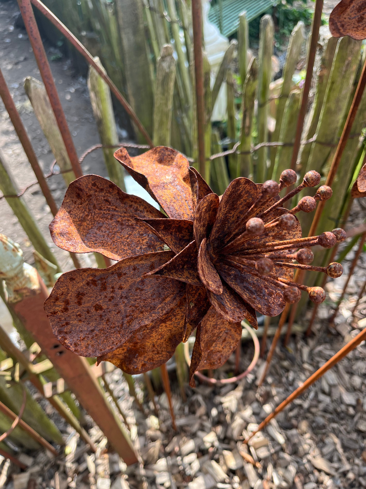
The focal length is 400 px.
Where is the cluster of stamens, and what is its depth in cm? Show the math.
Location: (278, 249)
Endpoints: (285, 300), (287, 169)
Span in the image = sqrt((287 - 285)^2 + (300 - 169)^2) = 131 px
True span: about 8.7 cm
Distance = focal length * true span / span in the image = 400 * 8.7 / 131 = 26.6 cm
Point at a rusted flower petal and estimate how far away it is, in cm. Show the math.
Location: (110, 303)
Endpoints: (52, 327), (177, 280)
Span in the image = sqrt((177 - 52)^2 + (327 - 280)^2) = 134 px
True span: about 9.2 cm
Distance = focal length * true span / span in the image = 400 * 9.2 / 134 = 27.5 cm
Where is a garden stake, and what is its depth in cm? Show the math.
Location: (168, 392)
Endpoints: (163, 363), (175, 431)
Span in the image = sqrt((175 - 163)^2 + (431 - 363)^2) = 69 px
True span: about 8.8 cm
Distance = focal length * true span / span in the image = 400 * 8.8 / 69 = 51.0 cm
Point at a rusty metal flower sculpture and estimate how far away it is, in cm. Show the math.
Location: (178, 261)
Endpoints: (47, 300), (342, 230)
Span in the image = sqrt((342 - 47)^2 + (300 - 230)^2) = 303 px
True span: about 21.6 cm
Distance = focal length * true span / span in the image = 400 * 21.6 / 303 = 28.5 cm
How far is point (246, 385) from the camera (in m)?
0.746
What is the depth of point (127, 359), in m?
0.311
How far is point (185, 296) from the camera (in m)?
0.290
